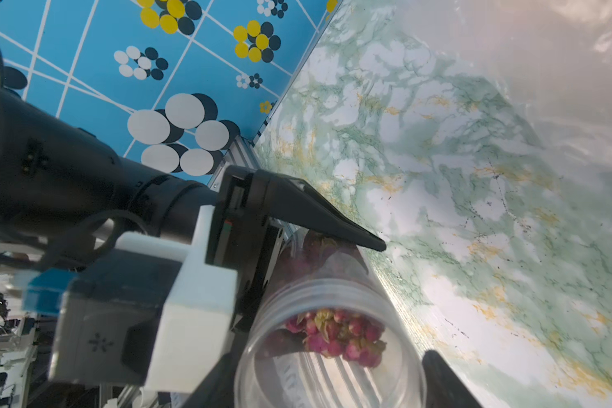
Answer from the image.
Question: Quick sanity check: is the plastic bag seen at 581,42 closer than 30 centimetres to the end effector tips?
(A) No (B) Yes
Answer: B

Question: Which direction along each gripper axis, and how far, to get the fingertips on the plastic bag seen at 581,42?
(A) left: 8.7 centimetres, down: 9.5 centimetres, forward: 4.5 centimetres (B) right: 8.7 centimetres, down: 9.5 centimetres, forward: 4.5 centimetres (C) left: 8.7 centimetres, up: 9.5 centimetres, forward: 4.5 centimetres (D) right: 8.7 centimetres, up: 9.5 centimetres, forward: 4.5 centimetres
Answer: D

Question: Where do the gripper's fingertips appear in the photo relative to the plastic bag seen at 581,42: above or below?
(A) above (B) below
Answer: B

